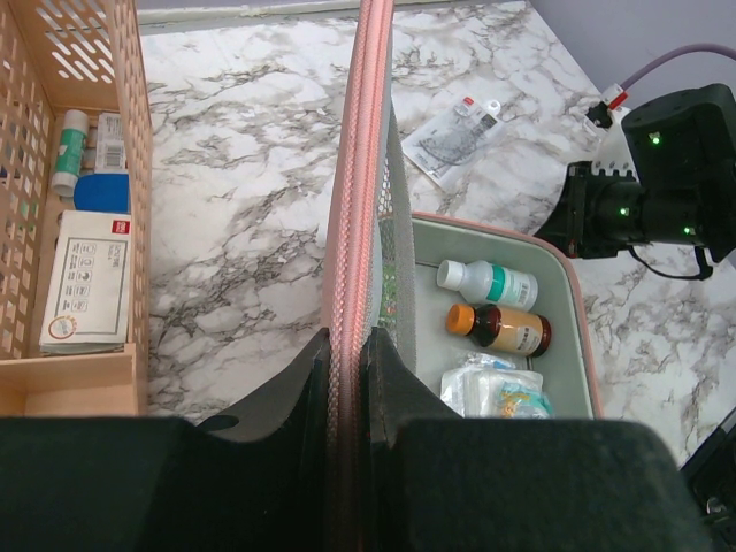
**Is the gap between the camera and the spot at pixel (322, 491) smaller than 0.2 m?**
yes

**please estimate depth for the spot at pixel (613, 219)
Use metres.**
The depth is 0.427 m.

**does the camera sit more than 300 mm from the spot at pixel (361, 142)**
no

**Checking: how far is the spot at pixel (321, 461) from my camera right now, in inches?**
That's 4.0 in.

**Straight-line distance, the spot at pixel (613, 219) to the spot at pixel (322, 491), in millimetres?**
418 mm or so.

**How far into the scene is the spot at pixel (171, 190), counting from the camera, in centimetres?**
Roughly 43.0 cm.

